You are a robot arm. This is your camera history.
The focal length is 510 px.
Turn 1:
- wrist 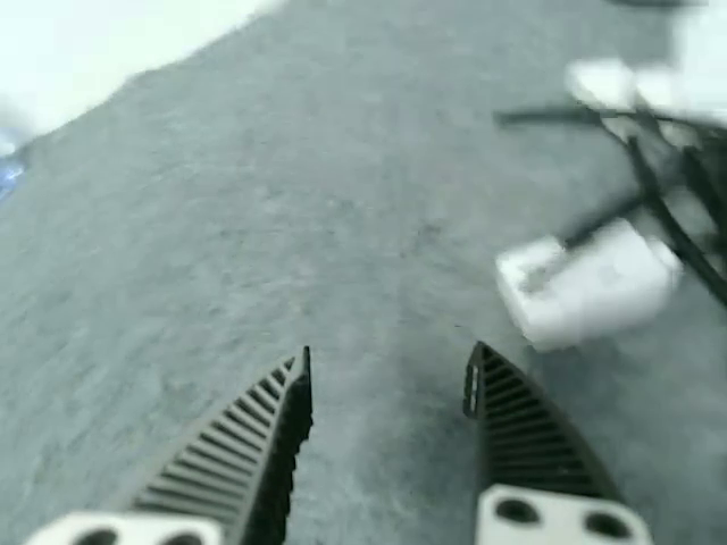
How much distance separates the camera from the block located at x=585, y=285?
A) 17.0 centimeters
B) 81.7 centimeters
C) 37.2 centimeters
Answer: A
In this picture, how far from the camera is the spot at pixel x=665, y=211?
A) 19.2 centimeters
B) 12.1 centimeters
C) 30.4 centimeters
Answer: A
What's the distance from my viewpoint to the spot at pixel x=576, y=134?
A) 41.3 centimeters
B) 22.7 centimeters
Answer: B
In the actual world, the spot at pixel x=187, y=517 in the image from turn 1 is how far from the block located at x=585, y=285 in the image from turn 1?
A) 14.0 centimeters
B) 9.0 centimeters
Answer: A
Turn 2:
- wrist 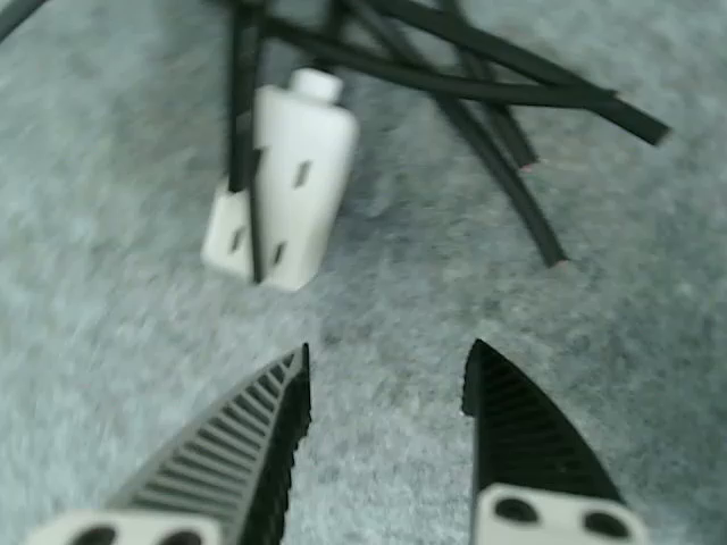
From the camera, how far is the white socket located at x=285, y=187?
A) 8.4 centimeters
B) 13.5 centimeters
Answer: B
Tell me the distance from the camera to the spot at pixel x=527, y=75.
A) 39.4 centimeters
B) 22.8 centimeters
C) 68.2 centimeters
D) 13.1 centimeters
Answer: D
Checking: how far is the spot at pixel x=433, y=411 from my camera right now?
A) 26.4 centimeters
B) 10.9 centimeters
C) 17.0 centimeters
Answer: C
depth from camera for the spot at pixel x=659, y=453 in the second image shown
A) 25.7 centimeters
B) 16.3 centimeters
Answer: B
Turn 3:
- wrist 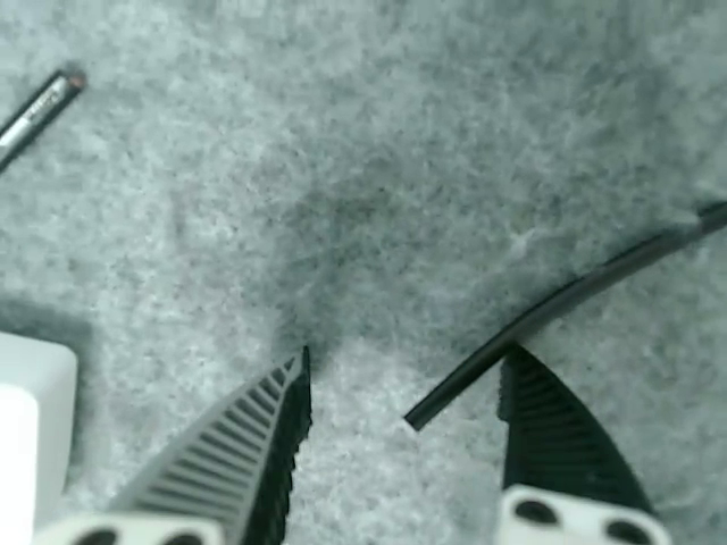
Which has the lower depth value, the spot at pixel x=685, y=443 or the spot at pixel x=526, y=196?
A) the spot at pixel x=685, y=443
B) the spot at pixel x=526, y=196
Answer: B
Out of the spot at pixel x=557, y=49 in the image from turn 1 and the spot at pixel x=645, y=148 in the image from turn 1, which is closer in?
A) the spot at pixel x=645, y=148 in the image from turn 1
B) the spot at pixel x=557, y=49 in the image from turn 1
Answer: A
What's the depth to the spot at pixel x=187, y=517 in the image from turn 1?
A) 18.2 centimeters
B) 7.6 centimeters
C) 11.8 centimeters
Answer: B
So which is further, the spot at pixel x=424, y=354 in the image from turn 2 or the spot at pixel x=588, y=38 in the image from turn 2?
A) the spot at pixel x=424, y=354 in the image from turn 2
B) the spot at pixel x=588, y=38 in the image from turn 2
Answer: A
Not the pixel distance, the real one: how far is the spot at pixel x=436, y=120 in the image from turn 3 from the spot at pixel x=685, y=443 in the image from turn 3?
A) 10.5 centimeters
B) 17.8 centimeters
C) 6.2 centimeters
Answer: A
